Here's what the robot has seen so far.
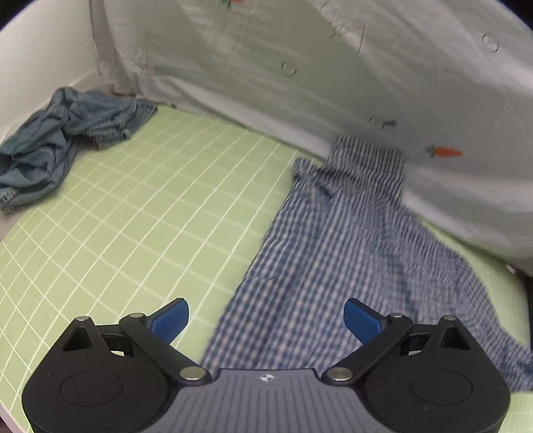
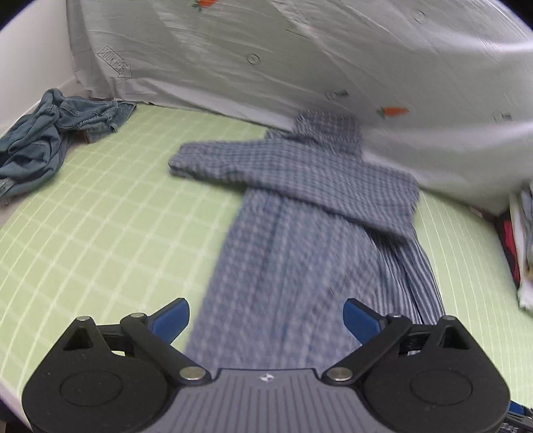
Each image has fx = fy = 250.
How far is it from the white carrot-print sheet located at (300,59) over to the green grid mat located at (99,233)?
19.1 inches
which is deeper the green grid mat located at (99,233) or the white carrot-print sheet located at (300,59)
the white carrot-print sheet
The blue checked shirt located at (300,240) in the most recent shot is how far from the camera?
12.1 inches
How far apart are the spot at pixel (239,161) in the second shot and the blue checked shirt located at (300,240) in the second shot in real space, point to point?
6.6 inches
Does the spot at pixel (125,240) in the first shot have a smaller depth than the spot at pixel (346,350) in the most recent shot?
nope
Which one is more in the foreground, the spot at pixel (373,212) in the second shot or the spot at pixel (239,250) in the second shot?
the spot at pixel (239,250) in the second shot
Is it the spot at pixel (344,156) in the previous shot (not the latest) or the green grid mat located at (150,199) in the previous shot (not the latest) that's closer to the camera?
the green grid mat located at (150,199) in the previous shot (not the latest)
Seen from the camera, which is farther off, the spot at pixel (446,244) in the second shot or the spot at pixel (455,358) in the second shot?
the spot at pixel (446,244) in the second shot
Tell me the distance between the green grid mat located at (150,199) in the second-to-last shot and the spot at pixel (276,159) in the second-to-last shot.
9.5 inches
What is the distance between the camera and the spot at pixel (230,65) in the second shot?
18.0 inches
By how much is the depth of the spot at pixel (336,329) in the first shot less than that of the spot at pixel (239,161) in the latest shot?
5.3 inches
